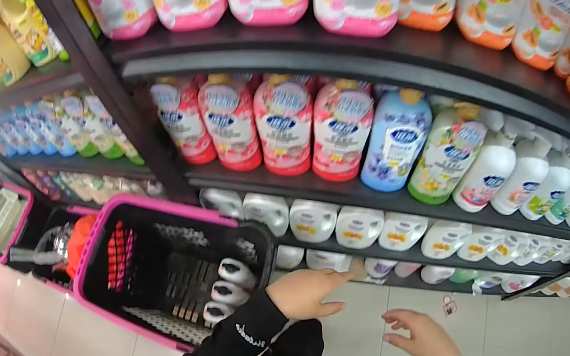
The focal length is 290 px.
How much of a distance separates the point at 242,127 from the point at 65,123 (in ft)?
1.566

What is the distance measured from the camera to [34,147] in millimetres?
695

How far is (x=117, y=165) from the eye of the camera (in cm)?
70.9

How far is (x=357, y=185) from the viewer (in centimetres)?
62.6

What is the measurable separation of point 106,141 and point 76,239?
1.681 ft

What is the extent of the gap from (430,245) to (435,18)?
2.222 ft

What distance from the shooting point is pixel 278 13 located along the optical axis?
33.1 centimetres

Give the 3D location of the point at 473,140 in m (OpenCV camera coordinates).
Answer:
(0.316, -0.070, 0.409)

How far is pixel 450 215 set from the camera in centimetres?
61.4

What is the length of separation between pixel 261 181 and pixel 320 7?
44.5 centimetres

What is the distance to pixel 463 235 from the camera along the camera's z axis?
0.712 metres

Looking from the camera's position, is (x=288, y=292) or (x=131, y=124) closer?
(x=288, y=292)

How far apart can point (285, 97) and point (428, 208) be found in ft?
1.382

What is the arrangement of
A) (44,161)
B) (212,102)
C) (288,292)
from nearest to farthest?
(288,292) < (212,102) < (44,161)

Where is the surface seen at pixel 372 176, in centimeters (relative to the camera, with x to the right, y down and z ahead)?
(17.6, -0.5, 56.6)

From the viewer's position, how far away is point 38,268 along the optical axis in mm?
885

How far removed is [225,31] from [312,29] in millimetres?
121

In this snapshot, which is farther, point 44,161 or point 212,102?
point 44,161

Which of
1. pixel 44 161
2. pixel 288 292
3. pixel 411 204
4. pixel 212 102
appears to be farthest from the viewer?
pixel 44 161

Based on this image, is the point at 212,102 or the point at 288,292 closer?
the point at 288,292

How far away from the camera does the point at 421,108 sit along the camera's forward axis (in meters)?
0.428

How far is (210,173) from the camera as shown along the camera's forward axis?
672mm

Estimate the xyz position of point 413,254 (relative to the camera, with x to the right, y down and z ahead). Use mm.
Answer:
(429, 240, 871)
